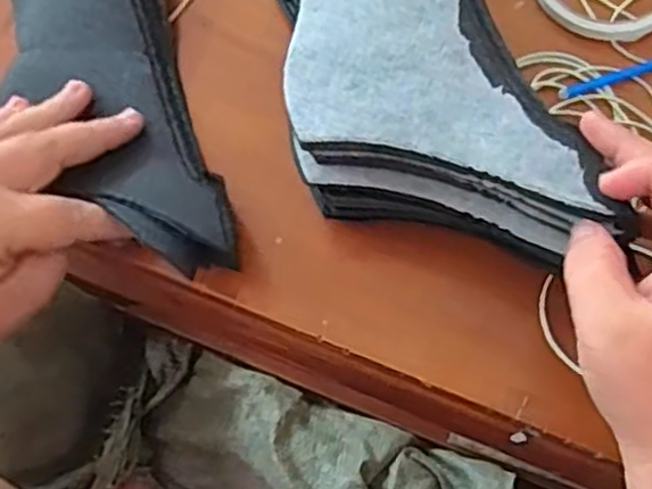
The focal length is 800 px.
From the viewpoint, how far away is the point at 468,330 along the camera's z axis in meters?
0.394

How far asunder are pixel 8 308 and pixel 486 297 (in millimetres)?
214

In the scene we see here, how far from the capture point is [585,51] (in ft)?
1.401

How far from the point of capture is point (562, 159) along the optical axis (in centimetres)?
32.1

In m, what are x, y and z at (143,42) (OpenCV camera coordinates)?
(-0.092, -0.109, 0.461)

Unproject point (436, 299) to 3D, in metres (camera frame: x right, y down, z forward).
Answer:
(0.058, 0.028, 0.405)

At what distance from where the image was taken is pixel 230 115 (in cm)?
45.0

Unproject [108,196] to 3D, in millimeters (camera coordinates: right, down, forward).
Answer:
(-96, -23, 408)

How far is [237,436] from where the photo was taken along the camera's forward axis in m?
0.736

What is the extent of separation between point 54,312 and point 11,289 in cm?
37.8

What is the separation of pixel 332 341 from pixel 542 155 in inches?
5.62

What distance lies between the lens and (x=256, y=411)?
0.724 m

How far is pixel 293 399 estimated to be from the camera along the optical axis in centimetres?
71.7

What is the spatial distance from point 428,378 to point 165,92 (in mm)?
207

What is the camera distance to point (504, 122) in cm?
33.4

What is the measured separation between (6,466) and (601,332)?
0.546 m

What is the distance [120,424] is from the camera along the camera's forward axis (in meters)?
0.789
